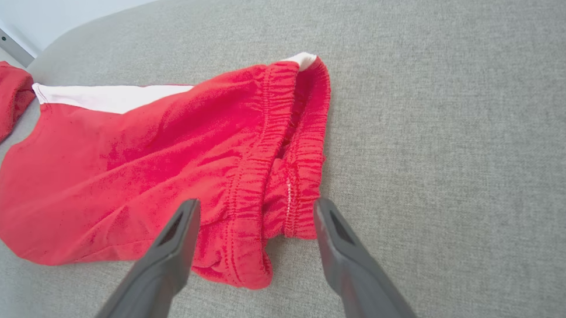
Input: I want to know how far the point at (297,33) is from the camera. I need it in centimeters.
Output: 23.9 centimeters.
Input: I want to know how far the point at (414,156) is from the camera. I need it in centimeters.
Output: 15.5 centimeters.
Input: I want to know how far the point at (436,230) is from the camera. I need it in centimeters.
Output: 13.5 centimeters.
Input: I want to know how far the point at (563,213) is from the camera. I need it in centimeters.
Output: 12.4 centimeters.
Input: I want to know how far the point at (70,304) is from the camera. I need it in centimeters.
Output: 19.0 centimeters.
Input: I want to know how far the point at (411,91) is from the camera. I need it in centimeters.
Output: 17.6 centimeters.
